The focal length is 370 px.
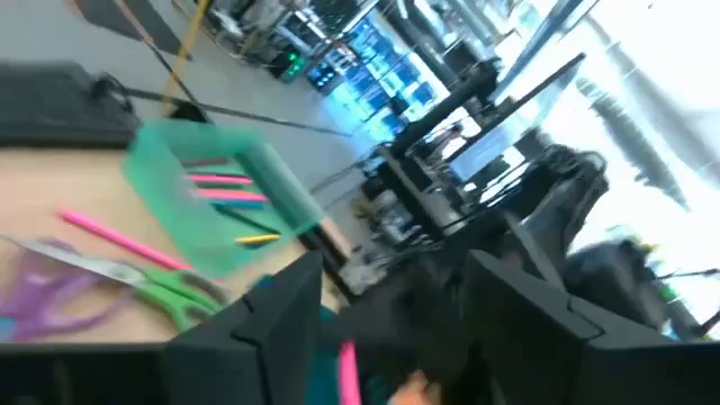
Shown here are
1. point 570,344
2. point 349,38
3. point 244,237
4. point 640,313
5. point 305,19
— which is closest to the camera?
point 570,344

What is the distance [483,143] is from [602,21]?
10.900ft

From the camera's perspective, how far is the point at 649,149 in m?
3.590

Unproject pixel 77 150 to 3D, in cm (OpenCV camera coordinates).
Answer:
(-29.1, -5.7, 36.7)

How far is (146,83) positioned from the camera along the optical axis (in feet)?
7.285

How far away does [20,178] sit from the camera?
0.302 meters

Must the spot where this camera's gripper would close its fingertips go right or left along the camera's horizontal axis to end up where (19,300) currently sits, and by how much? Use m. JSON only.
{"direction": "left", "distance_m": 0.237}

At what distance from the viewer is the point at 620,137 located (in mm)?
3686

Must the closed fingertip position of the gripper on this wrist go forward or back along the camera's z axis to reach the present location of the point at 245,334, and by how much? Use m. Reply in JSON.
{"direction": "back", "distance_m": 0.050}

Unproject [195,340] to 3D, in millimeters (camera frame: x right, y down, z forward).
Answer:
(-26, 21, 57)

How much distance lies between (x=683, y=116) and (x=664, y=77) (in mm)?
406

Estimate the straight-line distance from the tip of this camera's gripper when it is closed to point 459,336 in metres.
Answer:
0.117

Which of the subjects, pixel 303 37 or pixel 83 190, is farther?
pixel 303 37

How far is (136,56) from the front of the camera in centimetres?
232.9

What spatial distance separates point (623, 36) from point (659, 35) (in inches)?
10.77

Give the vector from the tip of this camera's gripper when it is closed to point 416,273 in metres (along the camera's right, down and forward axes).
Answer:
(0.023, 0.023, 0.113)

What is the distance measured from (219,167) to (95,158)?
0.193m

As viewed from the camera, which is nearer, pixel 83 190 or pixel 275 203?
pixel 83 190

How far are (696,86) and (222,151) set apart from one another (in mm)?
4047

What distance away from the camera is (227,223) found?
1.599 feet

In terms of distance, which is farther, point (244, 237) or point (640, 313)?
point (244, 237)

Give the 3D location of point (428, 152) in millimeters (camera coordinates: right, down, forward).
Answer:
(215, -176, 1202)

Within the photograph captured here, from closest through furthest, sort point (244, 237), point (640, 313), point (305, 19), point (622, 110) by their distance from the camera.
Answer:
point (640, 313) → point (244, 237) → point (622, 110) → point (305, 19)

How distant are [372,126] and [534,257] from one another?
513.5 centimetres

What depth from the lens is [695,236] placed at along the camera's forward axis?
3624 millimetres

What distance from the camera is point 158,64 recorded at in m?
2.470

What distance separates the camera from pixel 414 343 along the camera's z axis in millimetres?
204
